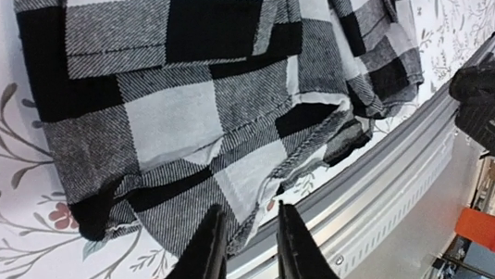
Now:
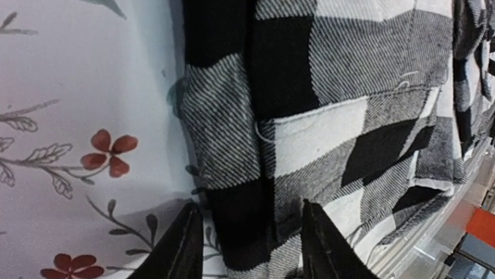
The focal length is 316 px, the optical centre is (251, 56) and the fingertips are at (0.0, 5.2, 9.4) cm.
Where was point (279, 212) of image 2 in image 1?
[69, 43]
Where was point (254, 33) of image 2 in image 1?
out of view
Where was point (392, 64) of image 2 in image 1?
out of view
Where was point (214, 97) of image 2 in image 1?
out of view
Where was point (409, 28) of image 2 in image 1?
out of view
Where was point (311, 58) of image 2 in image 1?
out of view
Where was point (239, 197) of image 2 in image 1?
[37, 22]
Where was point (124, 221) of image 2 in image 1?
out of view
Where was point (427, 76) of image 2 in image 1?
out of view
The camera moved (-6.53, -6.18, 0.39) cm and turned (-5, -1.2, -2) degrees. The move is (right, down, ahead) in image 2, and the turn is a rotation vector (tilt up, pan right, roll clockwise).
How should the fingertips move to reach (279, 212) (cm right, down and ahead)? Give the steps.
In image 1: (69, 43)
Lens distortion: too large to triangulate
Depth by eye ≈ 9.2 cm
Right of the camera ≈ 0.9 cm
Down from the camera ≈ 5.0 cm
From the fingertips = (right, down, depth) - fingertips = (0.9, 5.0, 9.2) - (0.0, 5.2, 9.4) = (0.9, -0.2, -0.2) cm
Between the fingers? yes
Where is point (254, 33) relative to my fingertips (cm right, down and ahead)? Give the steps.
In image 1: out of view, so can't triangulate
Depth by eye ≈ 7.7 cm
Right of the camera = (x - centre x) × depth / focal length = (254 - 251) × 7.7 / 316 = 0.1 cm
Down from the camera = (y - centre y) × depth / focal length = (33 - 56) × 7.7 / 316 = -0.6 cm
From the fingertips = (right, down, depth) - fingertips = (0.1, -0.6, 7.7) - (0.0, 5.2, 9.4) = (0.1, -5.8, -1.7) cm
Between the fingers? no
